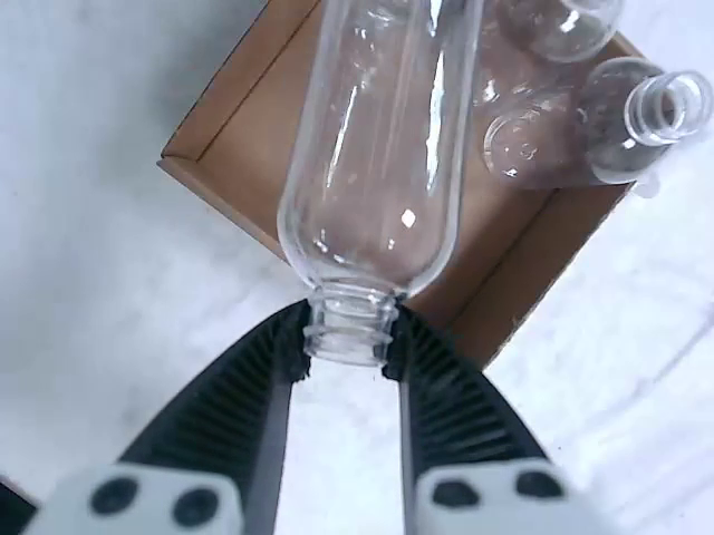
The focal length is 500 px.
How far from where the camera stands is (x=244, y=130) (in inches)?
9.95

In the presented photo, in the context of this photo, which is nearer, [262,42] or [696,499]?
[262,42]

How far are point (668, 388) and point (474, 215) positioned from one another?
148 mm

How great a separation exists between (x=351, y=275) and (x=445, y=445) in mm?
53

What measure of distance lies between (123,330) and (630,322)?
0.270 meters

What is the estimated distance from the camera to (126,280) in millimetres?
255

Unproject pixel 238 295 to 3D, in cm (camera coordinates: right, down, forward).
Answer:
(-6.8, 1.5, 26.3)

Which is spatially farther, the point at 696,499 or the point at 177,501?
the point at 696,499

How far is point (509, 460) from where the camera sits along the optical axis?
85 mm

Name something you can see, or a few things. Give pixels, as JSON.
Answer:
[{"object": "bottle", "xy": [374, 156]}]

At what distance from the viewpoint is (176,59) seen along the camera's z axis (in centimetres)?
24.5

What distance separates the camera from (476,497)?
76 mm

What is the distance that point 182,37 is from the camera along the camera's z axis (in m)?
0.244

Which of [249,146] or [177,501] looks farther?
[249,146]

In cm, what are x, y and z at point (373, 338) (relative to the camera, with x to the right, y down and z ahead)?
(0.1, 1.8, 12.8)

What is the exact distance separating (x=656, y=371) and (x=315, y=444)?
19.3cm

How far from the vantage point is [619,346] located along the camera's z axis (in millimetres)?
279

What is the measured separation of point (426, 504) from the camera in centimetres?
7.6
